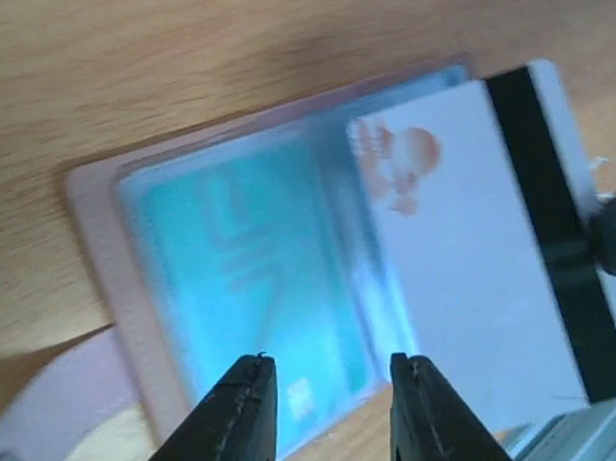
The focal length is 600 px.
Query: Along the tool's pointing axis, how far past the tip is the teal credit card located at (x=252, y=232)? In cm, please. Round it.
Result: 8 centimeters
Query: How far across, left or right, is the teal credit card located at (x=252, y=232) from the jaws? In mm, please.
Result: 24 millimeters to the left
